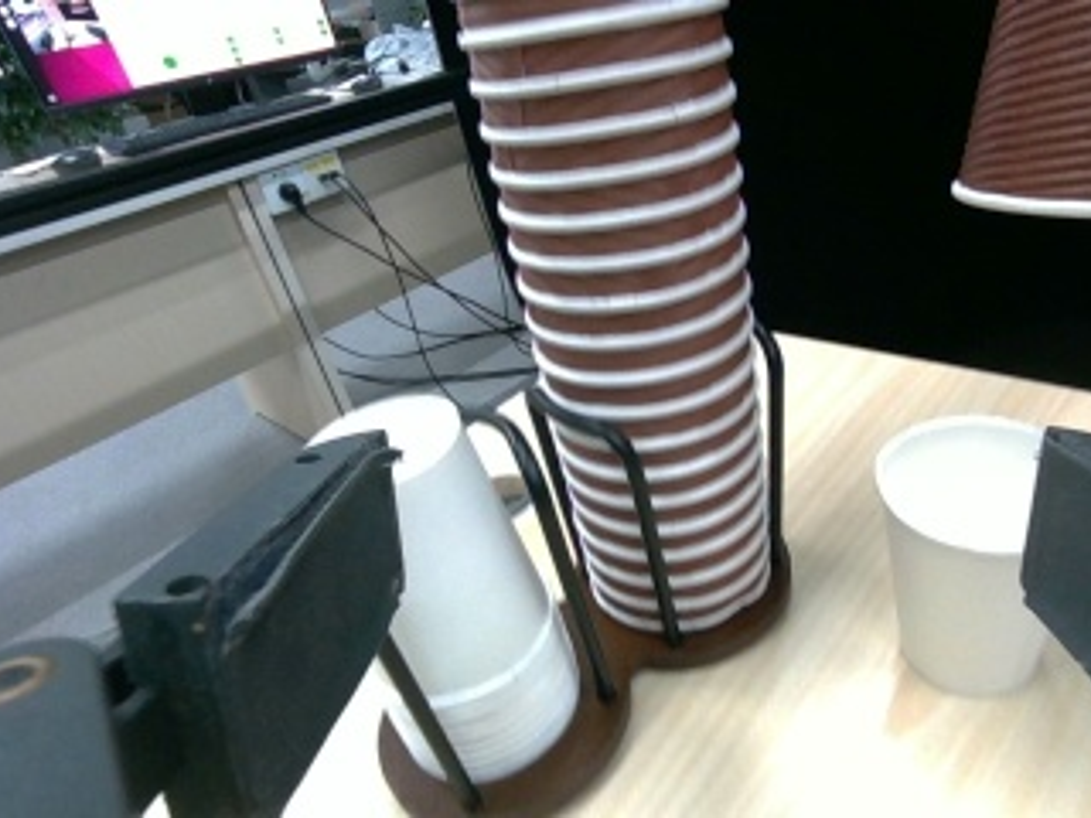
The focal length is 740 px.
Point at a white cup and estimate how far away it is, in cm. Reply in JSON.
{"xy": [959, 465], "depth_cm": 30.0}
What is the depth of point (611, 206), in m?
0.23
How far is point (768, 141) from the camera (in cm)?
96.5
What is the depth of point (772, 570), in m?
0.35
